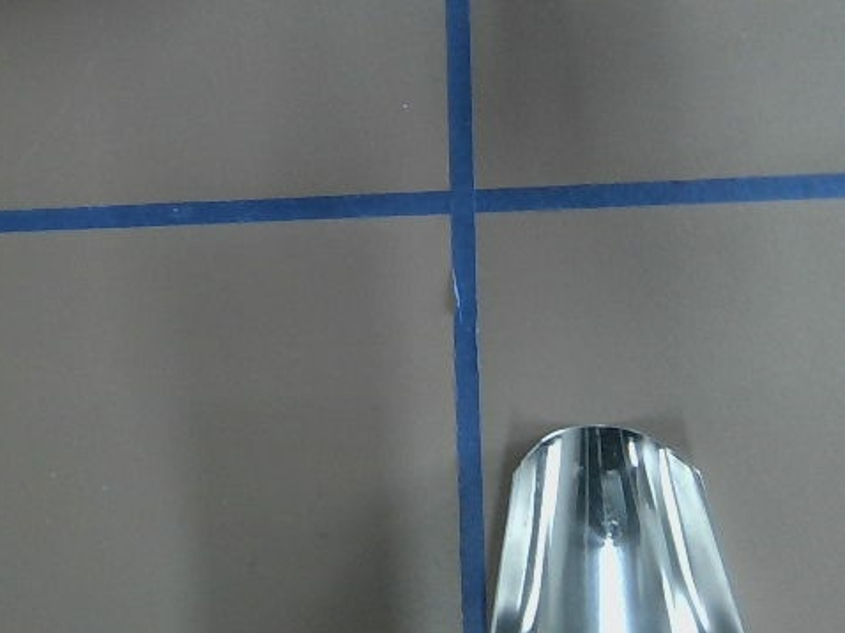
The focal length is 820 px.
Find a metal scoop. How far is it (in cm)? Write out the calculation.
Location: (616, 603)
Edge pixels: (501, 559), (720, 559)
Apparent size = 720 - 501 = 219 px
True size: about 8.3 cm
Depth = focal length * true size / apparent size = 820 * 8.3 / 219 = 31.1 cm
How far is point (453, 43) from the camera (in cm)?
34.2
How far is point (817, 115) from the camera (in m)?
0.327
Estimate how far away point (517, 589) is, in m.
0.320
